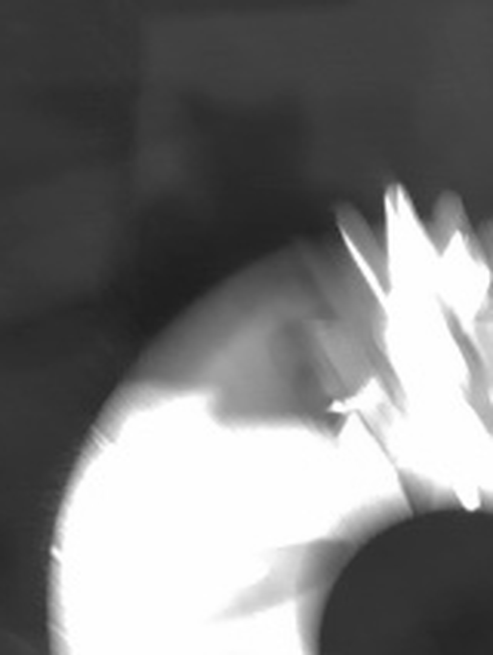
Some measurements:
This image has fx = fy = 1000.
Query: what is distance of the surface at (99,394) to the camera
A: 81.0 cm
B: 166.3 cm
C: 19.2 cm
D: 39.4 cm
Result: C
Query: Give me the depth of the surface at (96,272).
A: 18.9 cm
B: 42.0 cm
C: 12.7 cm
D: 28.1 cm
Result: A
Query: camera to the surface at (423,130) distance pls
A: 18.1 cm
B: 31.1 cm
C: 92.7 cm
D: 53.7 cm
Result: A
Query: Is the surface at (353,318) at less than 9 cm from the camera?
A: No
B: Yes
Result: A
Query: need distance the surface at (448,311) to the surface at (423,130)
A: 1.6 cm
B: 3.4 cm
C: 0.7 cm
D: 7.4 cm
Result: B
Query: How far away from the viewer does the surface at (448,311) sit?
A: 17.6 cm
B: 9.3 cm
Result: A
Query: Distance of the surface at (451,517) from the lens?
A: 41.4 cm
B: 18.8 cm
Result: B
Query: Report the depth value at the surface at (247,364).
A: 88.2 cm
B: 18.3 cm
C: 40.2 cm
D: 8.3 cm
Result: B
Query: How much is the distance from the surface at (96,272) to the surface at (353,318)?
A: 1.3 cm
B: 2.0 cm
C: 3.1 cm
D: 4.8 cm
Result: D
